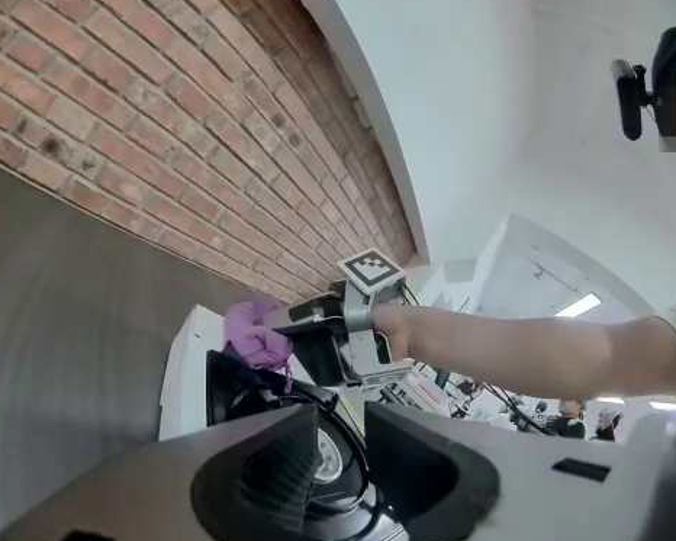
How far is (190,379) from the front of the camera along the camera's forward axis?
0.15m

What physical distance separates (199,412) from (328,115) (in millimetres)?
746

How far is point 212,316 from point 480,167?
57.47 inches

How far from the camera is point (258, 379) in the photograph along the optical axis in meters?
0.20

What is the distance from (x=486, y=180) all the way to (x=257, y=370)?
1.64 metres

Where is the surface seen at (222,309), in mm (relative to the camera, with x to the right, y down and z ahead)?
(-268, 86, 469)

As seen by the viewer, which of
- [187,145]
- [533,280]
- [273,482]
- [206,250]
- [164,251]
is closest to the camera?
[273,482]

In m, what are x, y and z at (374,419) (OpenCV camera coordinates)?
(0.016, 0.065, 0.082)

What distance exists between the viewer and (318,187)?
28.28 inches

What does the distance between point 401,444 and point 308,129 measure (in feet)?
2.35

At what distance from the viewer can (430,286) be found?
4.579 feet

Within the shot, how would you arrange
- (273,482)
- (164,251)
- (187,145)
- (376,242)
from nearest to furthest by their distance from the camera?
(273,482), (187,145), (164,251), (376,242)

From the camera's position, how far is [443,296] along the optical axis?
6.219 ft

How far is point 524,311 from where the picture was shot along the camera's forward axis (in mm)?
3658

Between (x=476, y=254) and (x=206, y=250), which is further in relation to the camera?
(x=476, y=254)

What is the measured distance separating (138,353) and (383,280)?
320 mm

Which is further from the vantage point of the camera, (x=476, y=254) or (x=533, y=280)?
(x=533, y=280)

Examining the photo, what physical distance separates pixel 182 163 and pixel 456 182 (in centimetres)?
111.9

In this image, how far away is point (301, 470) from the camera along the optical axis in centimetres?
7.2

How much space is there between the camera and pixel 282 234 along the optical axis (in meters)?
0.72

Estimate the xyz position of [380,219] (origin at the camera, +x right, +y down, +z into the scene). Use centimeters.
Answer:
(19.9, -24.0, 101.8)

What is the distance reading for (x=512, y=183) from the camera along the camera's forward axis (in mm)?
1399

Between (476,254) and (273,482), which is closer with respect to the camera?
(273,482)
